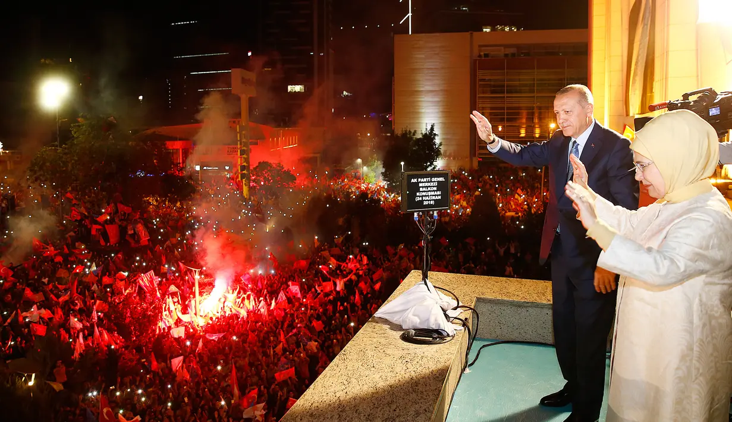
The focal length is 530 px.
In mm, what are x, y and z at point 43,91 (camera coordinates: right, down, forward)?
(-10690, -3954, 17469)

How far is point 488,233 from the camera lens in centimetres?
959

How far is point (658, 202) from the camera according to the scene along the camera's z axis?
255 cm

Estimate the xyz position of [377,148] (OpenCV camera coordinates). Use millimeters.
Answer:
(1187, -6202, 52562)

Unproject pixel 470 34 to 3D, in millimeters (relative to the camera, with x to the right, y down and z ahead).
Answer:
(9128, -15430, 45938)

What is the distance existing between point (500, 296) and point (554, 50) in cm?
4738

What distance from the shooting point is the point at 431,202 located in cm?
401

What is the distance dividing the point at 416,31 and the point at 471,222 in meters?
69.0

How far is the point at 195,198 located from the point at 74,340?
14.5m

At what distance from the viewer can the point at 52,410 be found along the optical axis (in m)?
4.00

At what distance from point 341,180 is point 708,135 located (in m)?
29.7

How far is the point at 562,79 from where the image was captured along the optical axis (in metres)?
43.5

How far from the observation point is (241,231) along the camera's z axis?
11.9 meters

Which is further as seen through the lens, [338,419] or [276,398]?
[276,398]

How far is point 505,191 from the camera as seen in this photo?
21688mm

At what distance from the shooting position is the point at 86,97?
2283cm

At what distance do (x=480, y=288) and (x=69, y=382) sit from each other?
3691mm

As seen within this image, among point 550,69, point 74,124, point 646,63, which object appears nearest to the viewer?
point 646,63

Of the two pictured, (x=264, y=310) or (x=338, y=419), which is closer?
(x=338, y=419)

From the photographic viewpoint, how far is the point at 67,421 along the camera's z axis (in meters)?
4.11

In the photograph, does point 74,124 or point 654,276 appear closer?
point 654,276

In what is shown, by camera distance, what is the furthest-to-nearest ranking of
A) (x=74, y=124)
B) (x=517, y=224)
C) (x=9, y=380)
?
(x=74, y=124) > (x=517, y=224) > (x=9, y=380)

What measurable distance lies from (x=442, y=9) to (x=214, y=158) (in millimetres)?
39237
